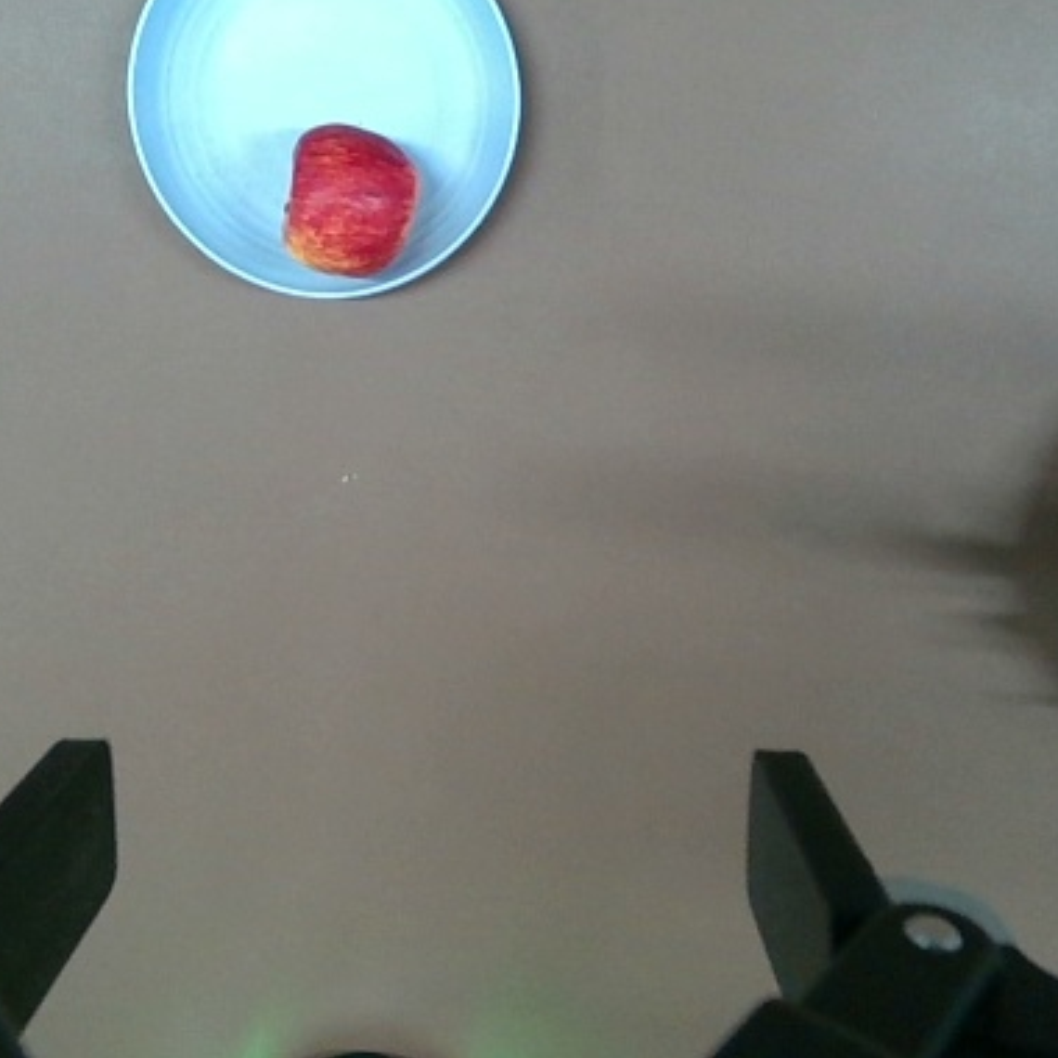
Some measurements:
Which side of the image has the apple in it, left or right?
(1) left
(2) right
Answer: 1
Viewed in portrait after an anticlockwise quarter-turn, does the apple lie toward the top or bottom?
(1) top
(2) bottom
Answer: 2
